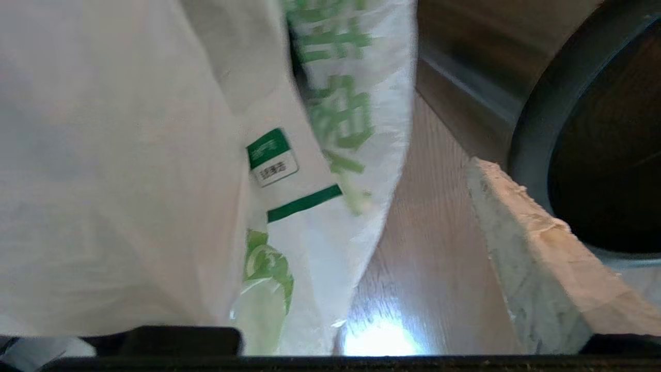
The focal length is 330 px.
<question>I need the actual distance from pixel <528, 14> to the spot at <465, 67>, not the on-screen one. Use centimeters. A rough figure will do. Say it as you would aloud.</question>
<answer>six centimetres</answer>
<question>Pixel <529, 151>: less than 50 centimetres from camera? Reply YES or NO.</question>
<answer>YES</answer>
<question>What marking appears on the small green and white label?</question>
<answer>The label bears a small barcode-like marking in dark print.</answer>
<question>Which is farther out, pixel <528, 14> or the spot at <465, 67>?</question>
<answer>the spot at <465, 67></answer>
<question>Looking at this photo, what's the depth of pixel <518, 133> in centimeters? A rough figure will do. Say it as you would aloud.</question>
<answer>twenty centimetres</answer>
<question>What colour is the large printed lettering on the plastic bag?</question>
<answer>The large lettering is light green.</answer>
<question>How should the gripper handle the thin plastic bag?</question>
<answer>Pinch it gently to avoid tearing.</answer>
